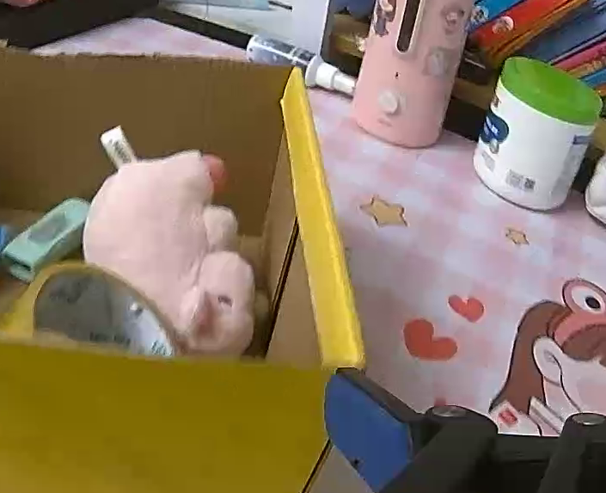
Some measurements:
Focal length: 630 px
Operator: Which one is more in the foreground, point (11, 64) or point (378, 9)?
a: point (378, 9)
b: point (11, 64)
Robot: b
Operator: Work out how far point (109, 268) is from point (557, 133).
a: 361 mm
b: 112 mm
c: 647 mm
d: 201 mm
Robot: a
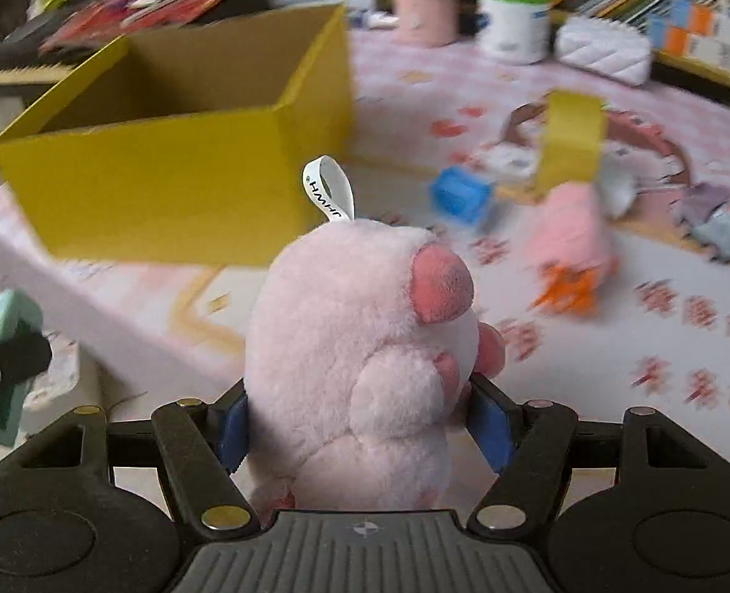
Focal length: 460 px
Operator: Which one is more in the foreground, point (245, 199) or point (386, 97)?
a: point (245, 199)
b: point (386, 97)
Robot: a
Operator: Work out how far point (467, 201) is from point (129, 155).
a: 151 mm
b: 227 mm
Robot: b
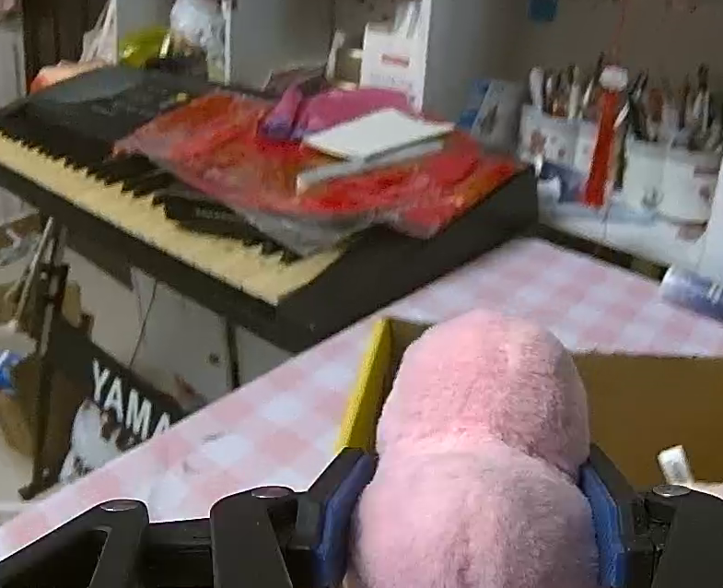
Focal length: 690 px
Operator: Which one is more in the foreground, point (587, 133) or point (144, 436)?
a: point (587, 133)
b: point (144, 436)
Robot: a
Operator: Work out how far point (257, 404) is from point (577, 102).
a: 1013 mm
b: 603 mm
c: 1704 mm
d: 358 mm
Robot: b
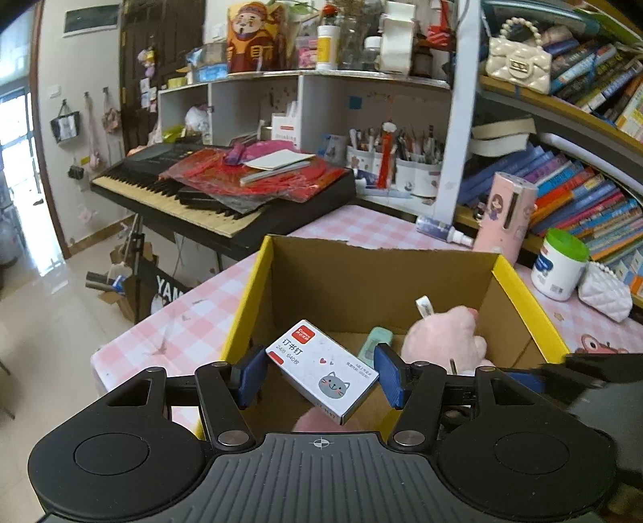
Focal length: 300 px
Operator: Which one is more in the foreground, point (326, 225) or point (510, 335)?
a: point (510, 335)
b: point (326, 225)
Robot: a
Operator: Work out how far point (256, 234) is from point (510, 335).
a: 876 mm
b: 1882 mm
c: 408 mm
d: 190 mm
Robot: c
